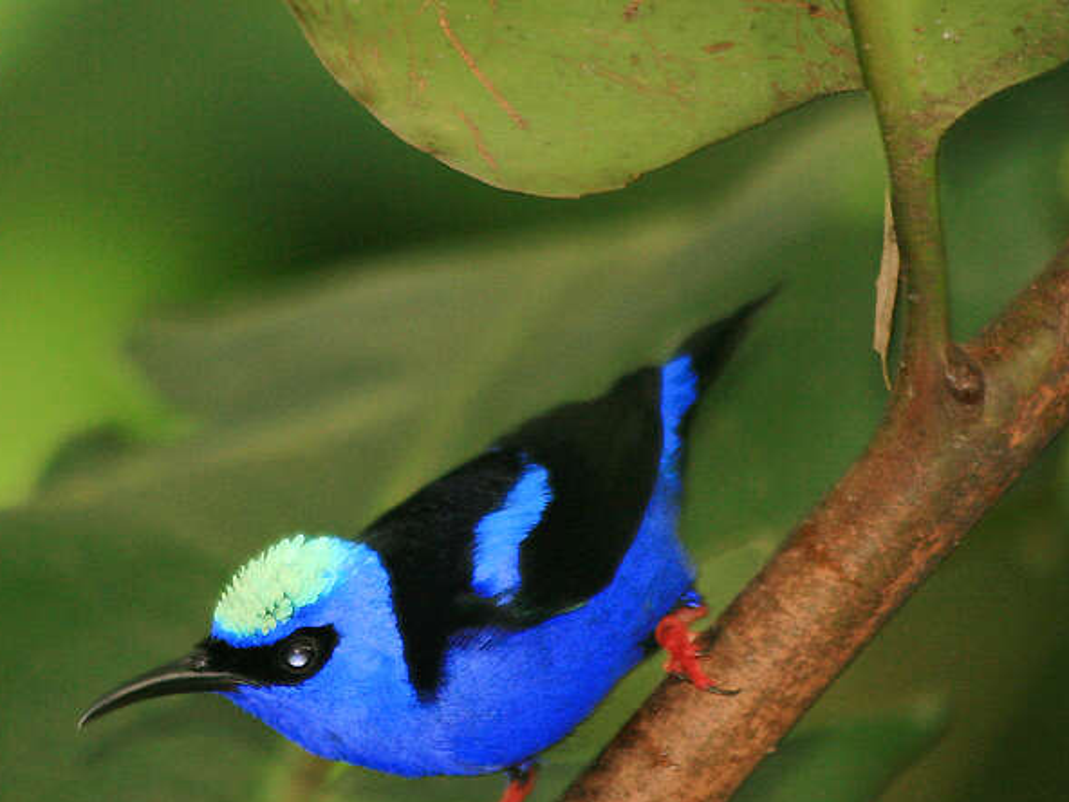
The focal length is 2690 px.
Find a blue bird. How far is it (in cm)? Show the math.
Pixel: (475, 604)
Edge pixels: (82, 719), (770, 293)
Span in pixels = √((770 - 82)² + (719 - 293)²) = 809 px
Actual span ≈ 11.5 cm
Depth = focal length · actual span / span in pixels = 2690 · 11.5 / 809 = 38.2 cm
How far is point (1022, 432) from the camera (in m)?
0.306
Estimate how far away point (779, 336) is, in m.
0.407
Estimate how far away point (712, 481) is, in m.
0.410
